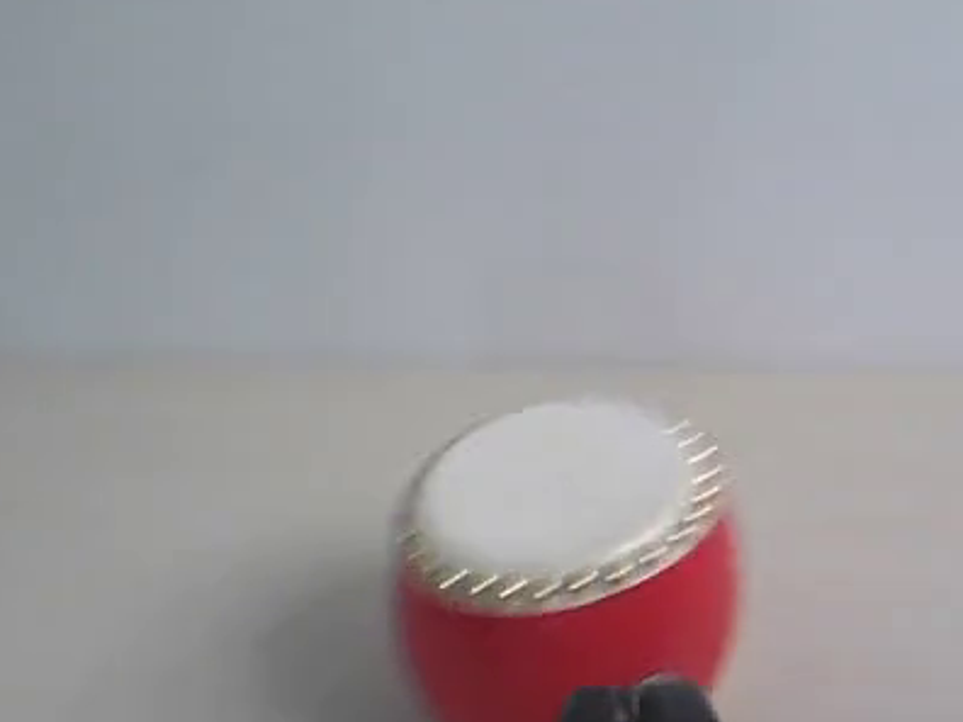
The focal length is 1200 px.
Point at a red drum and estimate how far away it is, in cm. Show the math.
Location: (567, 570)
Opposite edges: (399, 646), (726, 495)
Span in the image = sqrt((726 - 399)^2 + (646 - 495)^2) = 360 px
Real span ≈ 13.4 cm
Distance = focal length * real span / span in the image = 1200 * 13.4 / 360 = 44.7 cm
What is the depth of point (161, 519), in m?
0.648
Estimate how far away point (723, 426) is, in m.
0.651
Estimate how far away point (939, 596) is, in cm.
52.1
